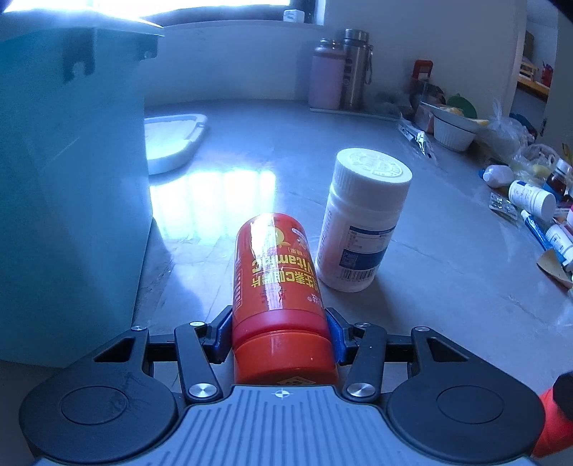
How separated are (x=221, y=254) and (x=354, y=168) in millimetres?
127

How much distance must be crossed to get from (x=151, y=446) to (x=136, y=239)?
164 millimetres

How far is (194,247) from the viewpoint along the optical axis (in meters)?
0.215

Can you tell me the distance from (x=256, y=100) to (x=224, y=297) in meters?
0.637

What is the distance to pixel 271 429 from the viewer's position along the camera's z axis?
47 millimetres

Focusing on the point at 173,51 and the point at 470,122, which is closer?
the point at 470,122

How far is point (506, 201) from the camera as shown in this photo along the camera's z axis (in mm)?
330

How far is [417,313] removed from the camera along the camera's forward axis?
0.590ft

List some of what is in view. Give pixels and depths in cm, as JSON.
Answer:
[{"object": "red vitamin bottle", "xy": [277, 286], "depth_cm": 12.0}, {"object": "table", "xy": [429, 286], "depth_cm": 20.0}]

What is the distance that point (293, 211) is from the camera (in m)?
0.264

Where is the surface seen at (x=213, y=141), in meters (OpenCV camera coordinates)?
(-0.117, -0.172, 0.398)

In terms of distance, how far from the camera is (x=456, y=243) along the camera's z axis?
0.247m

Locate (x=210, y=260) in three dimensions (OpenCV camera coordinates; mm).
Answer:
(-60, 10, 206)

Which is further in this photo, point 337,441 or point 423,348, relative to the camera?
point 423,348

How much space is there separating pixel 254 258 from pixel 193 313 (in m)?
0.067

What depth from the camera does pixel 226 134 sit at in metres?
0.421

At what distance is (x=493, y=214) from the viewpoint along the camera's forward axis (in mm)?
307

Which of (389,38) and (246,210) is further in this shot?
(389,38)
